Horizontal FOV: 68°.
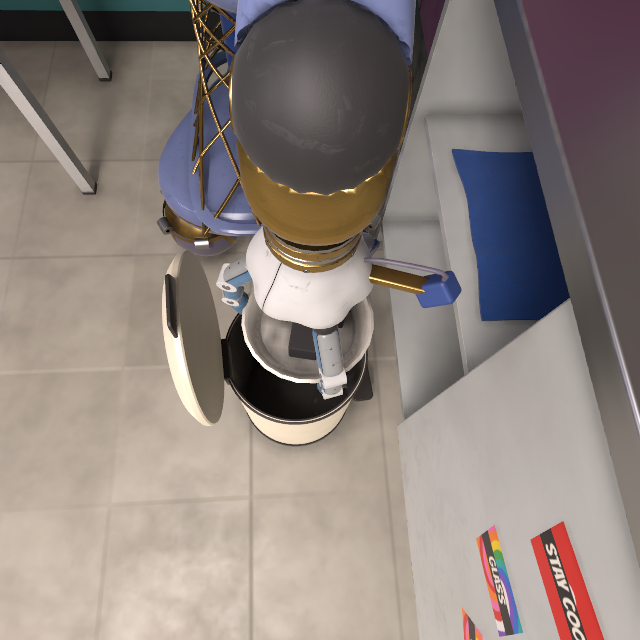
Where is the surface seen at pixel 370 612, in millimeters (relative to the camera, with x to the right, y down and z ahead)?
(105, 605, 983)

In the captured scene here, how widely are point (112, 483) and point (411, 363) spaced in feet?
2.35

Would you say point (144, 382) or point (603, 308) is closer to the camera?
point (603, 308)

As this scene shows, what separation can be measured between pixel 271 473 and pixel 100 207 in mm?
845

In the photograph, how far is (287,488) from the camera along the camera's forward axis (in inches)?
41.76

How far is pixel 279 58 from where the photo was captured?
0.16 metres

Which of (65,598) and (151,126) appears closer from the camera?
(65,598)

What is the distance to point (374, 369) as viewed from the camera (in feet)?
3.83

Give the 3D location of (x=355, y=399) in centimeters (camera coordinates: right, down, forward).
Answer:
(8.2, 18.3, 109.5)

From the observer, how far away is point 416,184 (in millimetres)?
1066

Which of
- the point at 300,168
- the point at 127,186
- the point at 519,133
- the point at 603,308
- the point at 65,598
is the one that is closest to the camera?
the point at 300,168

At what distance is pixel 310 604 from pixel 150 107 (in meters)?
1.39

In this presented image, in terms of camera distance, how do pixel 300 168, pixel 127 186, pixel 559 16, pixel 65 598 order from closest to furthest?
pixel 300 168 → pixel 559 16 → pixel 65 598 → pixel 127 186

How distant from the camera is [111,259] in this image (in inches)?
48.82

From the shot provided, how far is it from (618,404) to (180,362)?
44.0 cm

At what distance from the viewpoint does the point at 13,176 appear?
1316 millimetres

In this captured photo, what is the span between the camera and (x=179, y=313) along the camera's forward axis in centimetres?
56.4

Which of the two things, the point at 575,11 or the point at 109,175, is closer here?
the point at 575,11

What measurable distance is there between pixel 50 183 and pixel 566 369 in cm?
139.2

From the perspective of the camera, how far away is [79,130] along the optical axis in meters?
1.38

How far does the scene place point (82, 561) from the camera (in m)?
0.99

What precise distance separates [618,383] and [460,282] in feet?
1.55

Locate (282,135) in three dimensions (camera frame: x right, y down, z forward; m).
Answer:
(-0.014, -0.067, 0.173)
